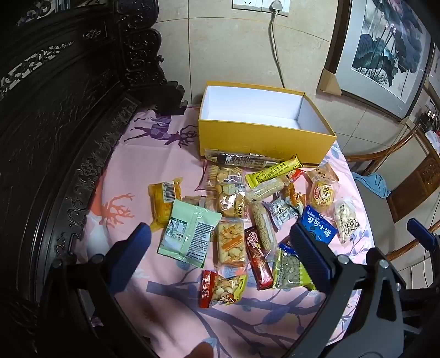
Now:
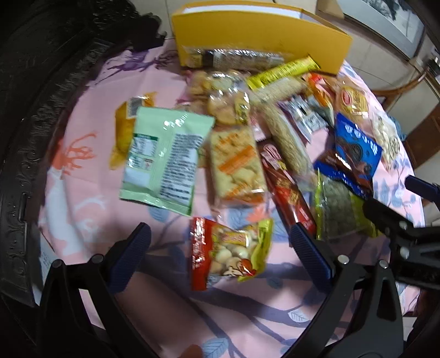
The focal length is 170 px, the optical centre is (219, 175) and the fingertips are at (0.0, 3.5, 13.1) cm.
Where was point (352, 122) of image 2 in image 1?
[317, 211]
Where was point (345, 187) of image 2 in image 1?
[297, 259]
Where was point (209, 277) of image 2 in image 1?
[211, 301]
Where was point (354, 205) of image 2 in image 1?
[301, 270]
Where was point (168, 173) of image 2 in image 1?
[192, 245]
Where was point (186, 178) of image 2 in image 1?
[202, 249]
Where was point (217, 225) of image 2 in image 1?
[218, 275]
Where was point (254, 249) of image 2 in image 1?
[236, 289]
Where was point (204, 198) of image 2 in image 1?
[211, 260]
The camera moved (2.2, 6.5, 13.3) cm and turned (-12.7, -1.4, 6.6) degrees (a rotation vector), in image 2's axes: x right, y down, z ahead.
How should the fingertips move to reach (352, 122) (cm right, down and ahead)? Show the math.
Same point in image 1: (317, 211)
Lens distortion: too large to triangulate
Depth ≈ 19.2 cm
Right of the camera ≈ 20.7 cm
Down from the camera ≈ -8.2 cm
From the fingertips = (right, down, depth) − fingertips = (20.7, -8.2, 19.2) − (0.0, 3.5, 13.1) = (20.7, -11.7, 6.1) cm
Is that point where the fingertips would close? no
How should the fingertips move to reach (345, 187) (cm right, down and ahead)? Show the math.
Same point in image 1: (297, 259)
Lens distortion: too large to triangulate
Depth ≈ 15.6 cm
Right of the camera ≈ 14.6 cm
Down from the camera ≈ 1.4 cm
From the fingertips = (right, down, depth) − fingertips = (14.6, 1.4, 15.6) − (0.0, 3.5, 13.1) = (14.6, -2.1, 2.5) cm
Is that point where the fingertips would close? no
